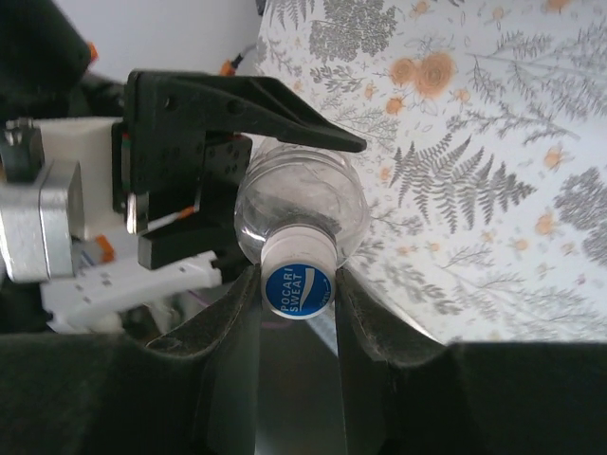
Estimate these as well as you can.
1. What's the z-distance of the cap seen at [299, 282] from the camera (millimetres)? Reply in plain English.
Depth: 122 millimetres.
2. Distance, the spot at [2, 294] to the cap seen at [299, 282] (millimetres)? Reply in plain English.
It comes to 419 millimetres.
3. For the spot at [122, 136] and the spot at [533, 200], whose distance to the camera is larger? Reply in plain English.
The spot at [533, 200] lies farther out.
4. I need to know which of the spot at [434, 227] and the spot at [515, 216] is farther from the camera. Reply in plain English.
I think the spot at [434, 227].
